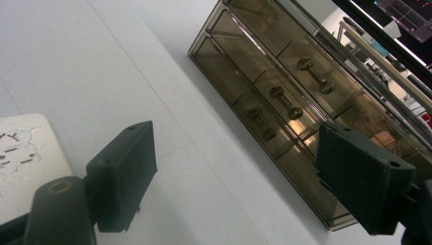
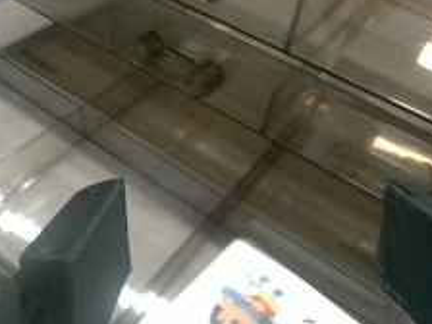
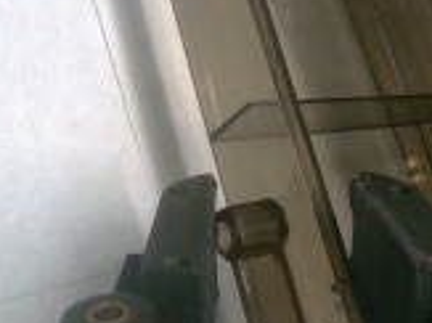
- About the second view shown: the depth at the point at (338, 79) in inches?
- ~4.8 inches
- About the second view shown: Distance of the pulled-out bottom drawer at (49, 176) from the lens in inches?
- ~6.8 inches
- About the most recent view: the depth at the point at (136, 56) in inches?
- ~5.5 inches
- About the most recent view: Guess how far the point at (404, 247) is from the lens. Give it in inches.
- ~2.9 inches
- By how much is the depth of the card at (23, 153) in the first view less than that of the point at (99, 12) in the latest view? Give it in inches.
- 1.4 inches
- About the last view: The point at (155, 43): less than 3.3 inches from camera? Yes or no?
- no
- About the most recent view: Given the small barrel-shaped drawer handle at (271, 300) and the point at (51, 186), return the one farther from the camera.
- the point at (51, 186)
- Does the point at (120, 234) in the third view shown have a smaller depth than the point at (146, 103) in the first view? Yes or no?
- yes
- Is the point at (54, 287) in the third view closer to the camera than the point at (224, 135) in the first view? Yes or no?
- yes
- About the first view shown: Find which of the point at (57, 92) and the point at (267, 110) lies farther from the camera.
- the point at (267, 110)
